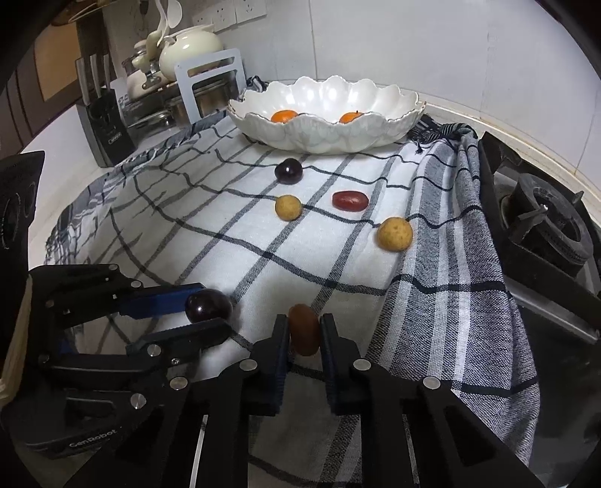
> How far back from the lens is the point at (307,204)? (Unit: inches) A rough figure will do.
The depth is 8 in.
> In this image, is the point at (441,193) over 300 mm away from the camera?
No.
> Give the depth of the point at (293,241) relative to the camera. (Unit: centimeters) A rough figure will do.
Around 19 cm.
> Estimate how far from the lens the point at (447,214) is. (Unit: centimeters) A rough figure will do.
It's roughly 17 cm from the lens.
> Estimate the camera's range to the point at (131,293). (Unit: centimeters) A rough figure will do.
About 11 cm from the camera.
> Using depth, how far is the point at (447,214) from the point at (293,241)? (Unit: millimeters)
The distance is about 138 mm.
